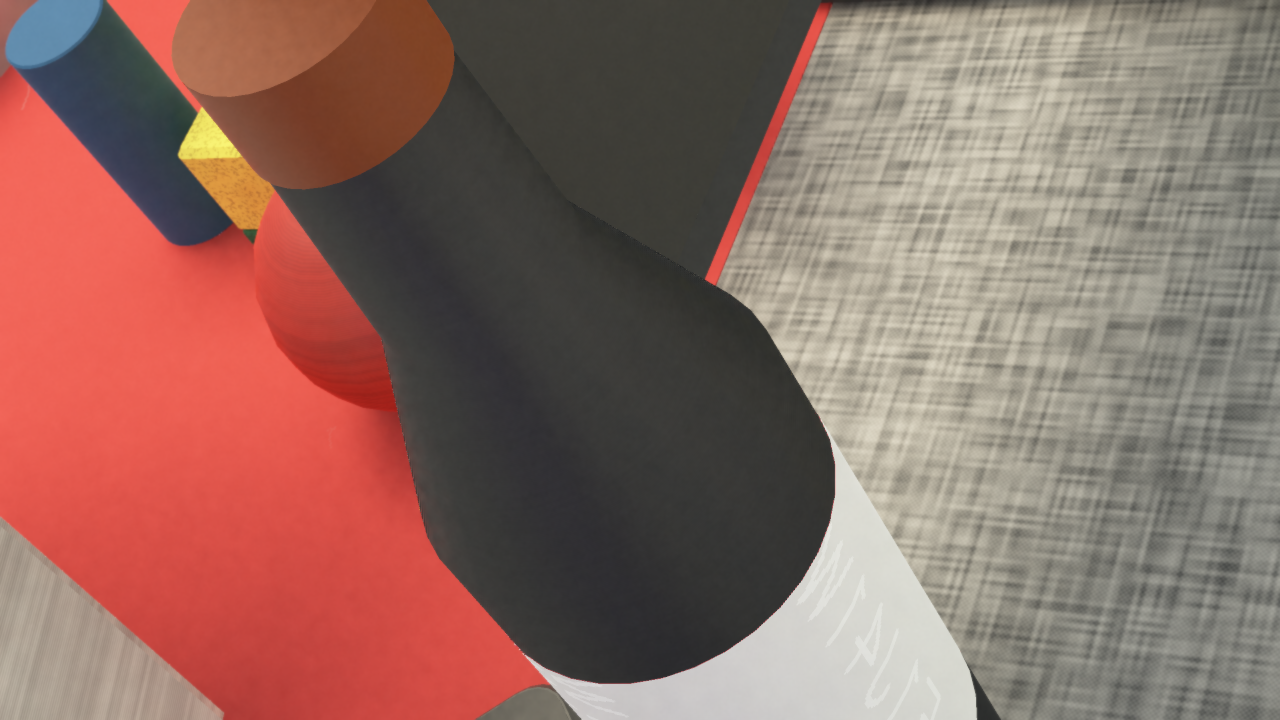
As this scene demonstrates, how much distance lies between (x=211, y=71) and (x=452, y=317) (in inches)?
1.82

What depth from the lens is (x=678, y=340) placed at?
1.002 feet

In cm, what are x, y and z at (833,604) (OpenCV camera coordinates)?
(3.0, 3.7, 33.6)

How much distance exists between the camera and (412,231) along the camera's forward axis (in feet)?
0.900

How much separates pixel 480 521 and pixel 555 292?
0.038 m

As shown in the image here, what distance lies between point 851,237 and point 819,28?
0.246ft

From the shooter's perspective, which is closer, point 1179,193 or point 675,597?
point 675,597

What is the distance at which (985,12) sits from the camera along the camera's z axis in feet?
1.813

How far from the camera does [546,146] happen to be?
0.370 meters

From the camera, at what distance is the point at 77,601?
44.1cm

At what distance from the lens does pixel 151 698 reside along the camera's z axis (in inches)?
18.02

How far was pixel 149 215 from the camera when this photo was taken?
62.0cm

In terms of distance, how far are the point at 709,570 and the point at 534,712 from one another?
16.5cm

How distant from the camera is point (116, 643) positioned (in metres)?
0.450

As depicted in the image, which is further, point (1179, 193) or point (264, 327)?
point (264, 327)

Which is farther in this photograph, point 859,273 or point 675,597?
point 859,273

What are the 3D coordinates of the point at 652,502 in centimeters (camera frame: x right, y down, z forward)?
(0.2, 2.0, 30.5)

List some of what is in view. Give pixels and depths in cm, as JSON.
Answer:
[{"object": "bottle", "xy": [574, 395], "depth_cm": 29.6}]
